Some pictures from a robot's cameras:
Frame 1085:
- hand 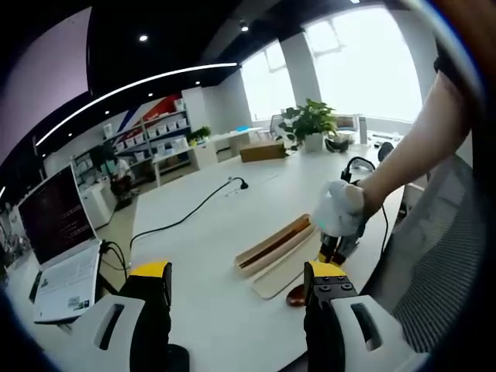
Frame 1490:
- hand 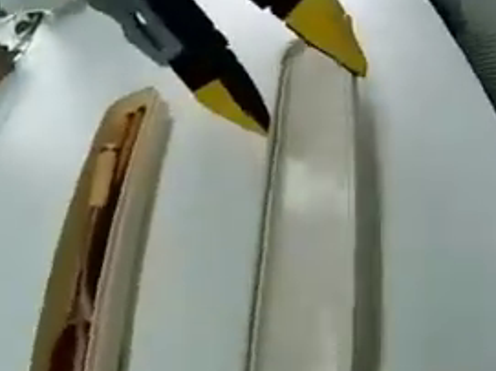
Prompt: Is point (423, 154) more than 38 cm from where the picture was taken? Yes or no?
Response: no

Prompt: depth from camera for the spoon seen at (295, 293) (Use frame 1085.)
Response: 24 cm

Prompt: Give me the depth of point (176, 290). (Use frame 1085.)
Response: 30 cm

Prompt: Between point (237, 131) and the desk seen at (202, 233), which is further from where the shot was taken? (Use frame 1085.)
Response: point (237, 131)

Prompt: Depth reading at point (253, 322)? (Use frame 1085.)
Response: 21 cm

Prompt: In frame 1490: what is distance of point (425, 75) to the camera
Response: 20 cm

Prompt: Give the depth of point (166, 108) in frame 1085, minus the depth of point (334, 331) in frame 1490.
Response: 465 cm

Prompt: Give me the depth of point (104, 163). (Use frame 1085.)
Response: 298 cm

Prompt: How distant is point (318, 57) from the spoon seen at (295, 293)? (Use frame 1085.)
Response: 312 cm

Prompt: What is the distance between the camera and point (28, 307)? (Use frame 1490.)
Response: 23 cm

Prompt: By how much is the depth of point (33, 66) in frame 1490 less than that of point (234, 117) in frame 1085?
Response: 435 cm

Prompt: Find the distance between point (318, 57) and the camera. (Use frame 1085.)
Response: 188 cm

